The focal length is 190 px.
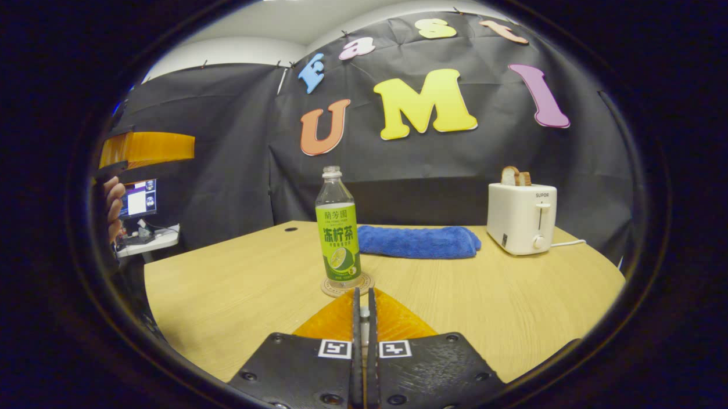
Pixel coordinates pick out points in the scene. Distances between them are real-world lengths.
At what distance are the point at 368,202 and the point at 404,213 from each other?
0.466 feet

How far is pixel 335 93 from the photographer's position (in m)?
0.76

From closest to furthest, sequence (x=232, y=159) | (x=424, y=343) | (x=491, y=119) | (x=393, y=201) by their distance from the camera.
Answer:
(x=424, y=343), (x=491, y=119), (x=393, y=201), (x=232, y=159)

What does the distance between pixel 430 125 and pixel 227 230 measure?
3.542 ft

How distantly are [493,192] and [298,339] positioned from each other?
51.5 cm

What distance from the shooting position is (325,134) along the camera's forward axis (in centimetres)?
78.4

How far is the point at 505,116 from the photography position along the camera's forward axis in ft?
1.27

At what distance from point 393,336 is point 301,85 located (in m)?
1.33

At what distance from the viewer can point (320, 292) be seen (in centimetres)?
26.5

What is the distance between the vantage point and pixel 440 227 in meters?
0.57

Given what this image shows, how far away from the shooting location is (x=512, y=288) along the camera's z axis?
0.19 m

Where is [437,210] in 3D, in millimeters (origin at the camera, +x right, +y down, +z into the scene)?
(241, 21, 577)

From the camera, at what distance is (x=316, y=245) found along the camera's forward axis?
0.50 m

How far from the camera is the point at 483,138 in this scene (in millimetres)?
453

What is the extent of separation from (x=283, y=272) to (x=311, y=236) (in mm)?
257

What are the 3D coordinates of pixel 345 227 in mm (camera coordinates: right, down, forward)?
(-25, 36, 261)

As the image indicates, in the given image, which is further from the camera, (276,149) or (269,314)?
(276,149)

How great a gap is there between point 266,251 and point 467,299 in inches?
20.06

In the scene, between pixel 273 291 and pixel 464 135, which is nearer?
pixel 273 291

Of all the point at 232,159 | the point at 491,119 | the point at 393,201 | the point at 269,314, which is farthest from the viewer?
the point at 232,159

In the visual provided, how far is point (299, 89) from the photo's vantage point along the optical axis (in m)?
0.92

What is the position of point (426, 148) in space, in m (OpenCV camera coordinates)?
(0.203, -0.209, 0.566)
